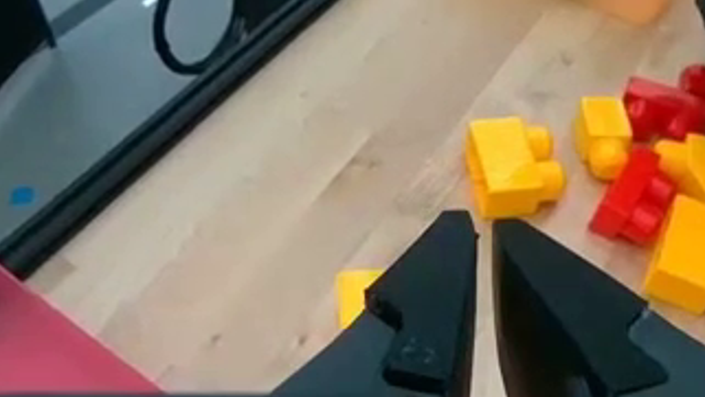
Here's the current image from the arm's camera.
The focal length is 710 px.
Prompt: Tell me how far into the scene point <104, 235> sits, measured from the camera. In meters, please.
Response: 0.485 m.

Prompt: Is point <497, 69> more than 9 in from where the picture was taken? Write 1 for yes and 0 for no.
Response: 1

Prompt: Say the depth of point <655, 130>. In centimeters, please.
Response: 51.2 cm.

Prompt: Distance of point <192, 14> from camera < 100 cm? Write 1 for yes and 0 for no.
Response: 0

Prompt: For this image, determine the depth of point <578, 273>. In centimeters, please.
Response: 8.2 cm.

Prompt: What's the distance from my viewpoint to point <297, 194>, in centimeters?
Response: 50.1 cm.

